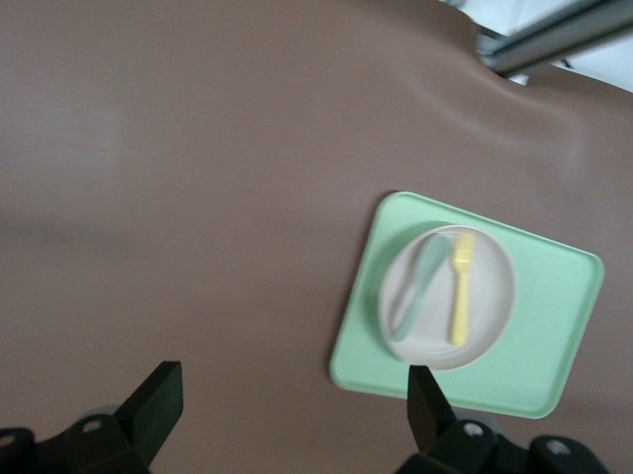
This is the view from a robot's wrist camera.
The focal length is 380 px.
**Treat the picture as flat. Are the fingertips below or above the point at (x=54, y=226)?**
Below

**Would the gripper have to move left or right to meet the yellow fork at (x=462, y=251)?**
Right

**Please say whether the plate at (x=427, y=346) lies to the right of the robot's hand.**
Yes

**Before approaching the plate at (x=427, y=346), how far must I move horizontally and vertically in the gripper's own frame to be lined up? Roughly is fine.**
Right 16 cm, down 11 cm

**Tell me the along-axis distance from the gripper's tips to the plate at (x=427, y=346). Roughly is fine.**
About 35 cm

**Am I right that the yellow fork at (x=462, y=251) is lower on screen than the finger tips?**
No

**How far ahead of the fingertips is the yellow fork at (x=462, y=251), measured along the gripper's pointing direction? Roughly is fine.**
About 35 cm

